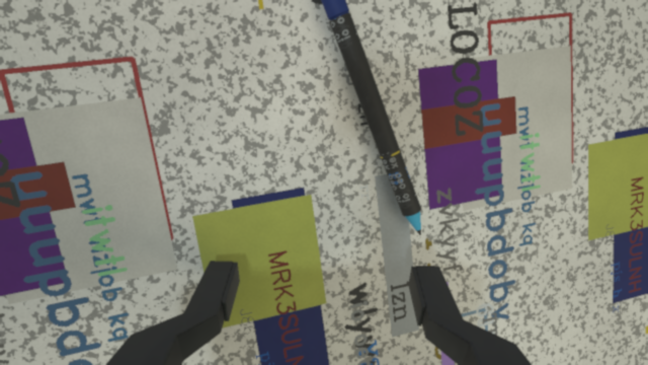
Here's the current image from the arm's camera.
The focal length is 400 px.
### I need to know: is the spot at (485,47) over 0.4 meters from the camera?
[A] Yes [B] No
B

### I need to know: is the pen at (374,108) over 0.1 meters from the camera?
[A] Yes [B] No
A

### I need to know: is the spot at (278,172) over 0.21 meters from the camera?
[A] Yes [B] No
B

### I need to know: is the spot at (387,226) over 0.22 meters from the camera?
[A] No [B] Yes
A

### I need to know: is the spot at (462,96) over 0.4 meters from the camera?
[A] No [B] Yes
A

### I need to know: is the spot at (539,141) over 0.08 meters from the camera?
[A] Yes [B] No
A

